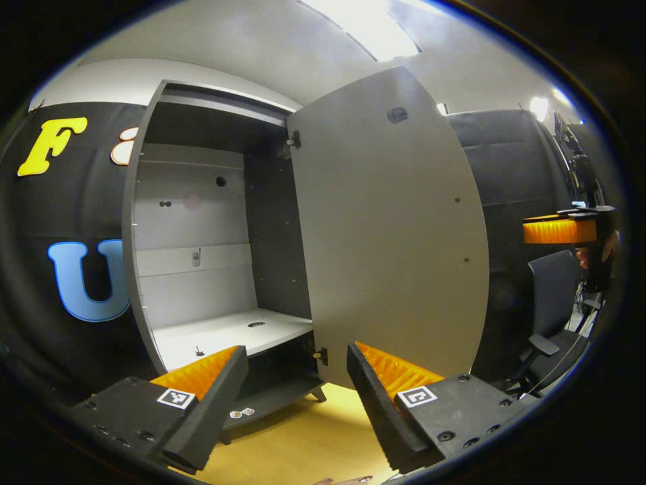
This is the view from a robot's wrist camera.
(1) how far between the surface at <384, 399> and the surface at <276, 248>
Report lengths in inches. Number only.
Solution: 19.9
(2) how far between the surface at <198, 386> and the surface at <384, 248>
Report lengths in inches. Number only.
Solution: 13.3
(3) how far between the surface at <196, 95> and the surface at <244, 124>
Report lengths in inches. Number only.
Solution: 6.4
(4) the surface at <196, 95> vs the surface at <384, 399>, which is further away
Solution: surface at <196, 95>
